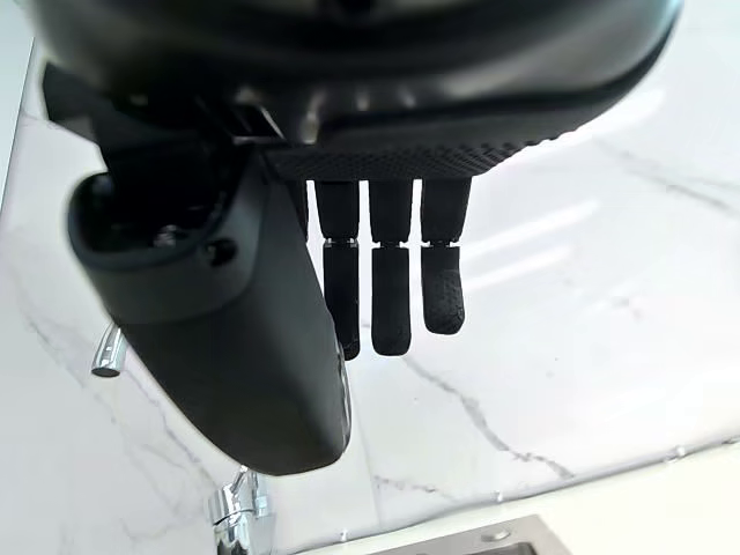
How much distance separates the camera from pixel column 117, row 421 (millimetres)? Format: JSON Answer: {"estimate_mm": 566}
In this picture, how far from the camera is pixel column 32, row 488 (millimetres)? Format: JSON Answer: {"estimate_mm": 565}
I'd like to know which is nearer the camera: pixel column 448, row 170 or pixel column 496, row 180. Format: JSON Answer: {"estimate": "pixel column 448, row 170"}
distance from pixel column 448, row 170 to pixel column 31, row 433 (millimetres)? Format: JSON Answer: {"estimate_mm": 854}
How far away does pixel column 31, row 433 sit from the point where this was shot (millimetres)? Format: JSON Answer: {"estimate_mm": 595}
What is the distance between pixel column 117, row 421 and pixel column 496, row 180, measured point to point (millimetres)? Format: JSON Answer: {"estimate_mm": 721}
